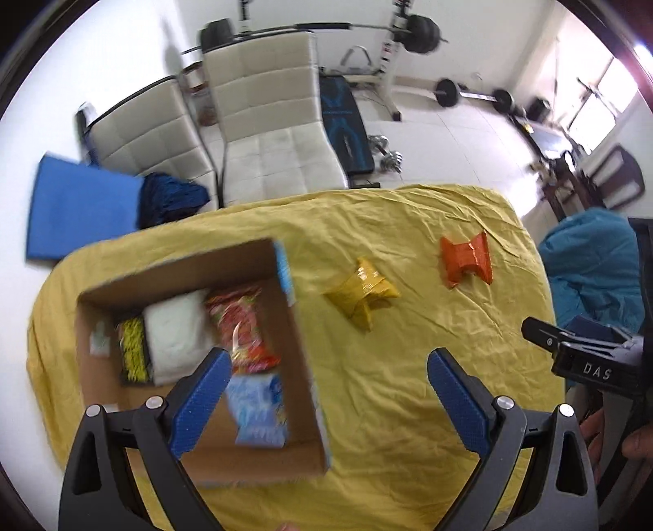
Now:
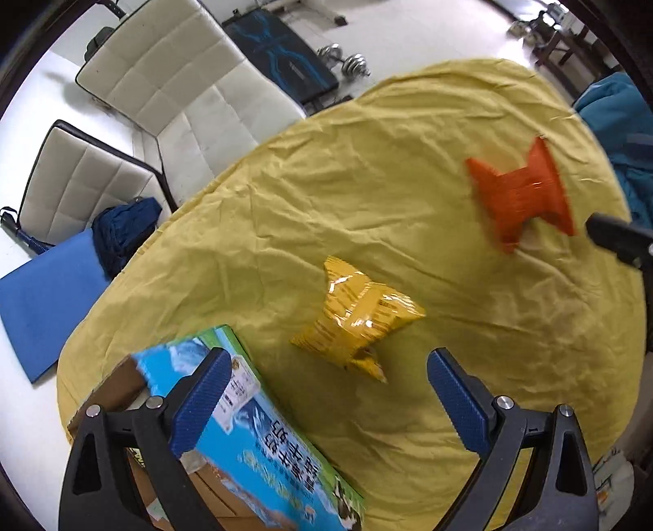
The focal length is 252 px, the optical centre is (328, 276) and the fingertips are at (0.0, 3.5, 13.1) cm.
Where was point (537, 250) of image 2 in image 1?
[470, 293]
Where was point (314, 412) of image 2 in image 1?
[320, 344]
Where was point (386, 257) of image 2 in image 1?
[387, 268]
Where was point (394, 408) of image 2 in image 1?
[368, 356]
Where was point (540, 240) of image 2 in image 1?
[473, 288]
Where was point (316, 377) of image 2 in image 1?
[329, 320]
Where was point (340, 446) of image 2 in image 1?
[327, 374]
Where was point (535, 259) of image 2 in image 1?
[467, 297]
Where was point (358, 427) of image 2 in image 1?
[343, 362]
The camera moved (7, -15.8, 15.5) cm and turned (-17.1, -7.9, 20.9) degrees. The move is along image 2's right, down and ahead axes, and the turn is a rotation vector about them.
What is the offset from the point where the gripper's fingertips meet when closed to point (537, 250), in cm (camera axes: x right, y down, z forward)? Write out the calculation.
Same point in image 1: (470, 293)
Lens distortion: large, but it has little effect on this depth
With the camera's turn undone = (470, 293) rotated by (17.1, 7.9, -20.9) degrees = (511, 148)
Disparity in y = 148 - 250 = -102 px
Pixels from centre = 148 - 276 = -128 px
Depth = (focal length * move down - pixels from centre * move ahead) / disparity = (252 * (-15.8) - (-128) * 15.5) / (-102) = (-3981.6 - (-1984)) / (-102) = -1997.6 / (-102) = 19.6 cm
Right of the camera: about 22.2 cm
Down from the camera: about -2.8 cm
From the fingertips = (right, down, depth) - fingertips = (22.2, -2.8, 19.6) - (0.0, 3.5, 13.1) = (22.2, -6.3, 6.5) cm
Between the fingers? no
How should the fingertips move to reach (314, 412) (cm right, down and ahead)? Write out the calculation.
Same point in image 1: (320, 344)
Lens distortion: too large to triangulate
Depth: about 22.9 cm
Right of the camera: about -1.3 cm
Down from the camera: about 13.8 cm
From the fingertips = (right, down, depth) - fingertips = (-1.3, 13.8, 22.9) - (0.0, 3.5, 13.1) = (-1.3, 10.3, 9.8) cm
Between the fingers? no
